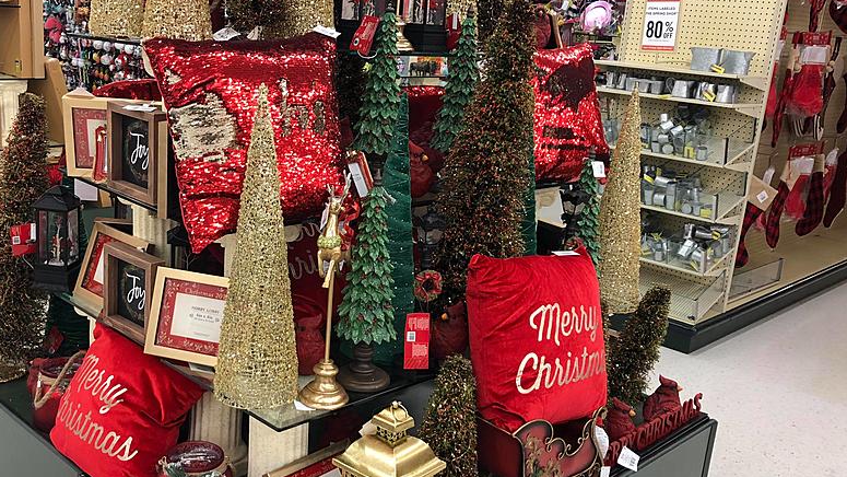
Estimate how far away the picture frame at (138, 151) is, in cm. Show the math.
Edges: (158, 103), (158, 215)
Actual size ≈ 27.2 cm
Apparent size = 215 − 103 = 112 px
Focal length ≈ 830 px
Distance from the camera = focal length × actual size / apparent size = 830 × 27.2 / 112 = 201.6 cm
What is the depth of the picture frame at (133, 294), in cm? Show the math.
Edges: (135, 247), (118, 331)
Actual size ≈ 21.7 cm
Apparent size = √((135 − 118)² + (331 − 247)²) = 86 px
Distance from the camera = focal length × actual size / apparent size = 830 × 21.7 / 86 = 209.4 cm
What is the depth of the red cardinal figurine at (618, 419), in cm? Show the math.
Edges: (617, 398), (617, 441)
Actual size ≈ 12.6 cm
Apparent size = 441 − 398 = 43 px
Distance from the camera = focal length × actual size / apparent size = 830 × 12.6 / 43 = 243.2 cm
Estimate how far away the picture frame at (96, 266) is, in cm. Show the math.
Edges: (127, 225), (72, 301)
Actual size ≈ 26.7 cm
Apparent size = √((127 − 72)² + (301 − 225)²) = 94 px
Distance from the camera = focal length × actual size / apparent size = 830 × 26.7 / 94 = 235.8 cm
